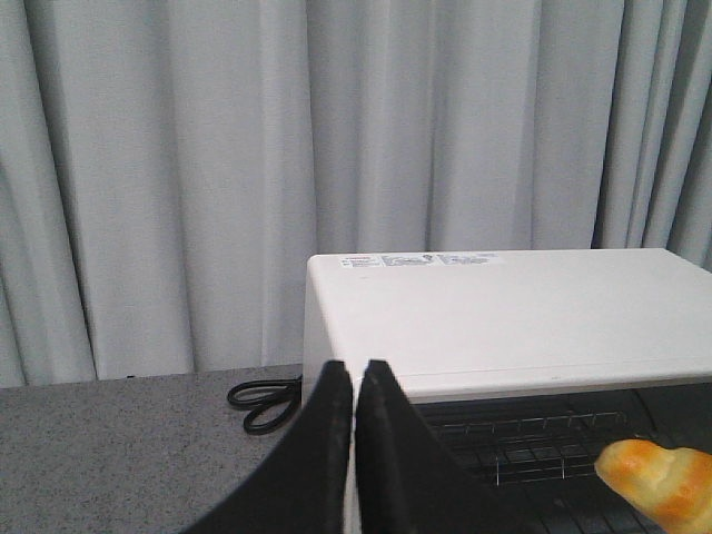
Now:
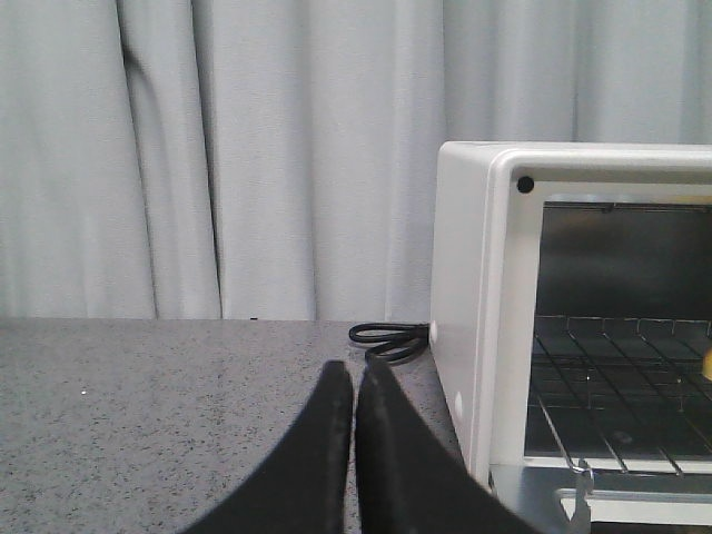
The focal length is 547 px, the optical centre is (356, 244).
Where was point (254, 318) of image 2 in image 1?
[131, 376]
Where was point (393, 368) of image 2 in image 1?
[270, 435]
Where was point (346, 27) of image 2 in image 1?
[213, 94]
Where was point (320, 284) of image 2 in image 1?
[198, 334]
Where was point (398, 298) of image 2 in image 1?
[274, 346]
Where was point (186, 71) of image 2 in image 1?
[36, 145]
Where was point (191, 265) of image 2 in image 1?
[59, 332]
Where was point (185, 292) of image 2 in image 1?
[54, 356]
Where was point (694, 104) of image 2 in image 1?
[529, 172]
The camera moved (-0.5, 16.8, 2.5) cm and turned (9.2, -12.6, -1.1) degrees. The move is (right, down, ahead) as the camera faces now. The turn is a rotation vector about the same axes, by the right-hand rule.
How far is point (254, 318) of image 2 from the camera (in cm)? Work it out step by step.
In image 1: (131, 376)
Lens distortion: small
With the camera's turn undone = (131, 376) rotated by (-9.2, 12.6, 1.1) degrees = (251, 459)
Parallax in y = 459 − 318 = 141 px
Pixels from centre = 459 − 244 = 215 px
Depth = (focal length × move down − pixels from centre × move ahead) ÷ parallax = (547 × 16.8 − 215 × 2.5) ÷ 141 = (9189.6 − 537.5) ÷ 141 = 8652.1 ÷ 141 = 61.4 cm
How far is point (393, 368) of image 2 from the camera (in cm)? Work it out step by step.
In image 1: (270, 435)
Lens distortion: small
With the camera's turn undone = (270, 435) rotated by (-9.2, 12.6, 1.1) degrees = (385, 537)
Parallax in y = 537 − 368 = 169 px
Pixels from centre = 537 − 244 = 293 px
Depth = (focal length × move down − pixels from centre × move ahead) ÷ parallax = (547 × 16.8 − 293 × 2.5) ÷ 169 = (9189.6 − 732.5) ÷ 169 = 8457.1 ÷ 169 = 50.0 cm
